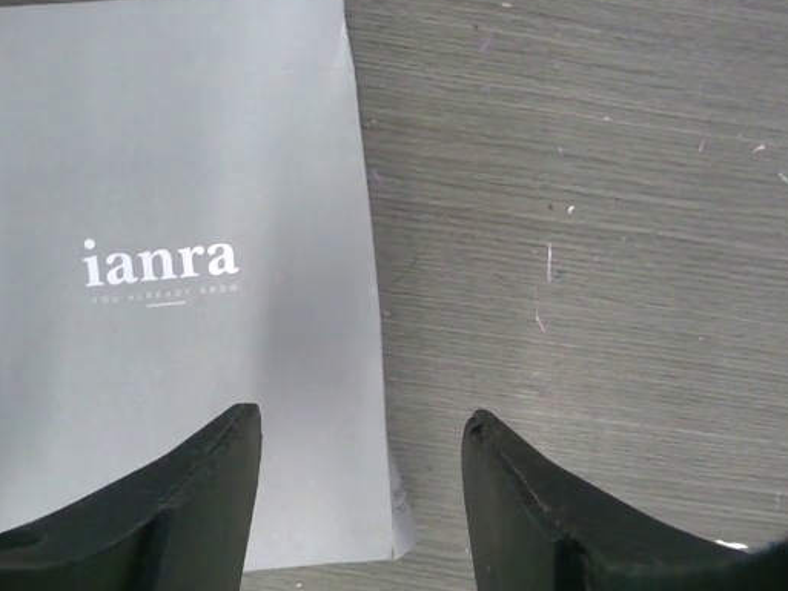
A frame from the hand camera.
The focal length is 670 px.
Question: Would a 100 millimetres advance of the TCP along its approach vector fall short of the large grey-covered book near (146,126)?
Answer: yep

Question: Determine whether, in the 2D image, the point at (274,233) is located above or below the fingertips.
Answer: above

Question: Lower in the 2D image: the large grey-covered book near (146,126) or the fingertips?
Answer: the fingertips

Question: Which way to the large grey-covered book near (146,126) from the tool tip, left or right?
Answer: left

